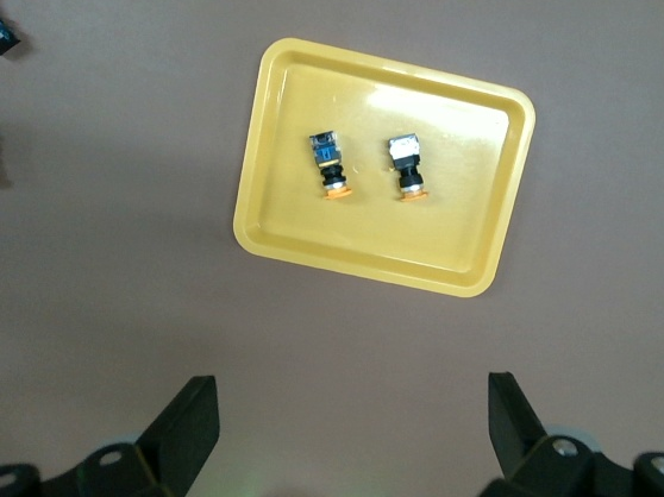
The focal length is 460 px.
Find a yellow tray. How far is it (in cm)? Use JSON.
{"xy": [437, 244], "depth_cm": 60.0}
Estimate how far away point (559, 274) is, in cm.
60.6
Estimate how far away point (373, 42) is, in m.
0.559
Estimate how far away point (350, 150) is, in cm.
58.0
